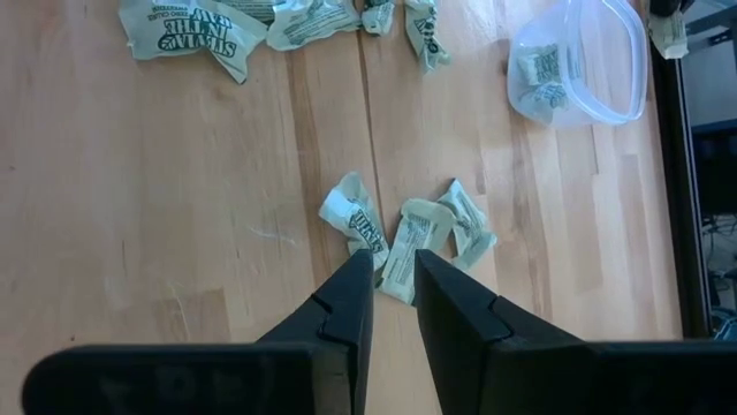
- the packet at column 349, row 213 observed depth (inches): 7.3
- sideways offset of the packet at column 349, row 213 from fingertips (inches; count right as positive): -0.7
